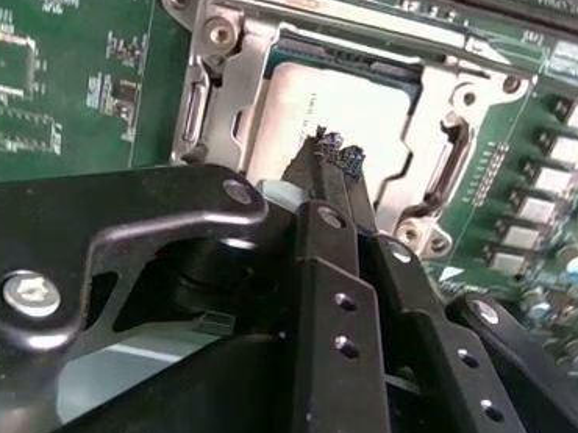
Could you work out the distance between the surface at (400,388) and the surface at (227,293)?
1.4 inches
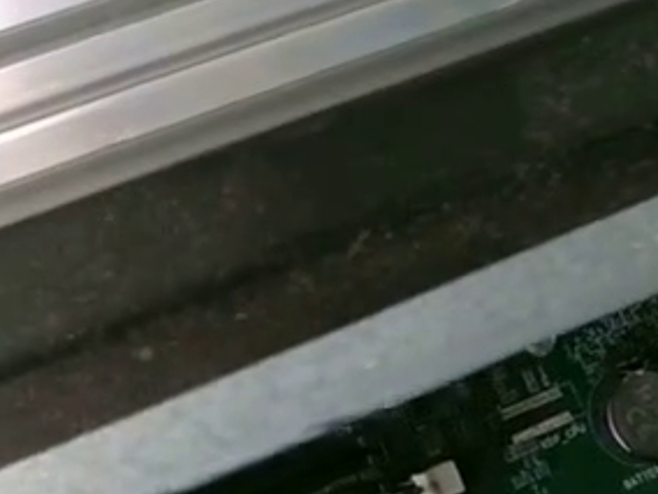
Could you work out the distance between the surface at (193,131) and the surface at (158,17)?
1.3 inches
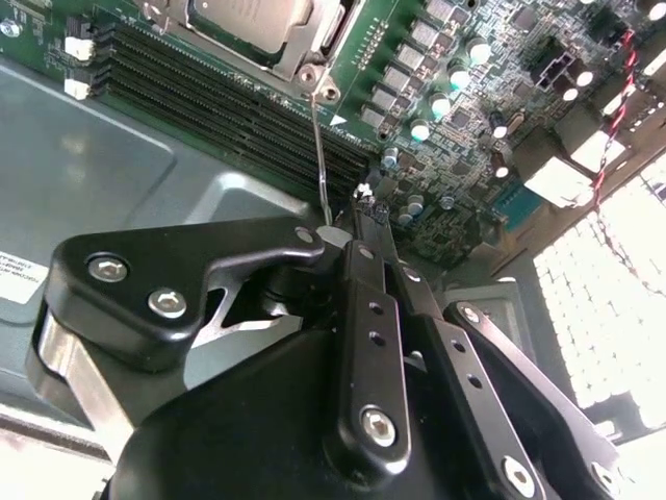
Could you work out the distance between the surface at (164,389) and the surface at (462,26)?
6.7 inches
